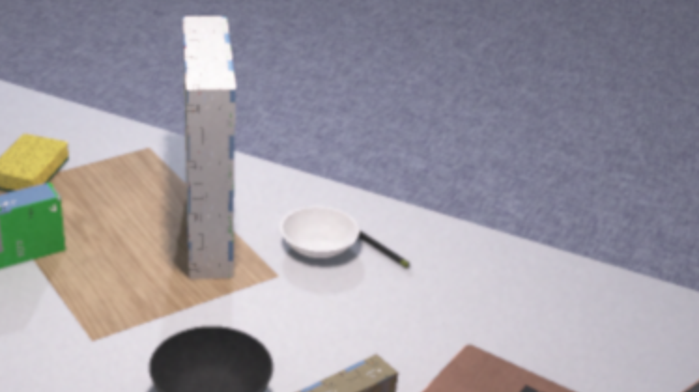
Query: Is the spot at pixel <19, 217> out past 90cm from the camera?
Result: Yes.
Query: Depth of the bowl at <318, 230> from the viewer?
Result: 148cm.
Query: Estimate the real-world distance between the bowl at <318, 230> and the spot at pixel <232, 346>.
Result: 29cm.
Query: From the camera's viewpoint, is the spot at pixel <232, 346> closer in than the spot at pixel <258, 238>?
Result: Yes.
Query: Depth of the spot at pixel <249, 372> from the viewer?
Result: 122cm.
